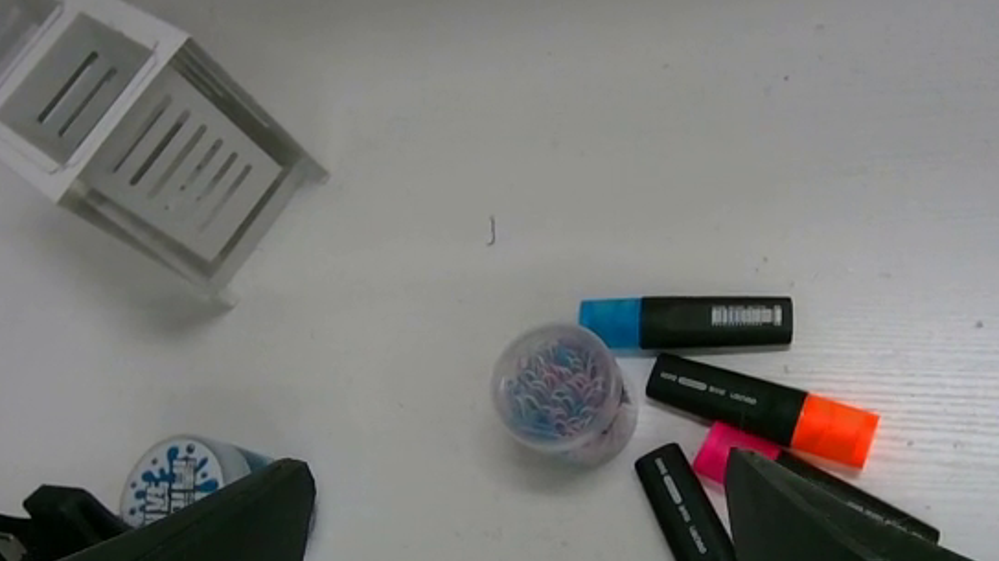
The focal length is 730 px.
Q: If the purple marker at pixel (696,536) were moved to the opposite side of the gripper, would it then be to the right of the gripper from the camera's view?
A: no
Q: Mirror this picture across its horizontal midline: is the orange marker at pixel (793,418) now left or right of centre?
A: right
